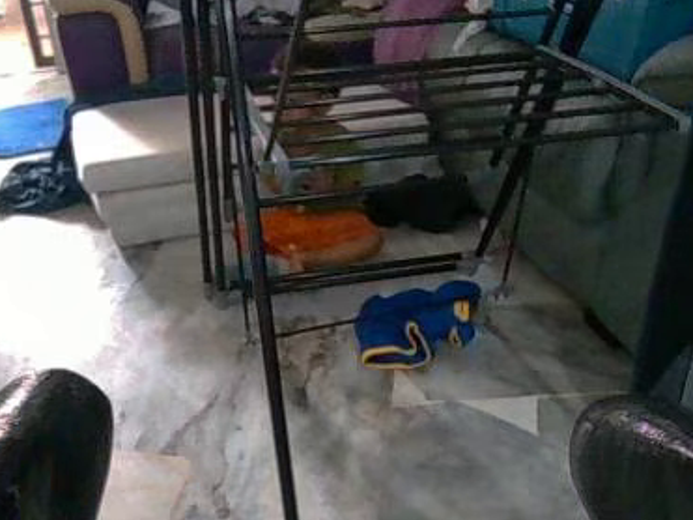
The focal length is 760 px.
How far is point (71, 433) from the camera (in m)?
0.087
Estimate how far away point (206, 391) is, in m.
1.325
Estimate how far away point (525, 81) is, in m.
1.224
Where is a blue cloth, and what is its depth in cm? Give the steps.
Location: (417, 324)
Opposite edges: (355, 340), (476, 315)
Size in the image = √((476 − 355)² + (340 − 315)²) = 124 px
Real size ≈ 22.7 cm
Distance from the camera = focal length × real size / size in the image = 760 × 22.7 / 124 = 139.1 cm
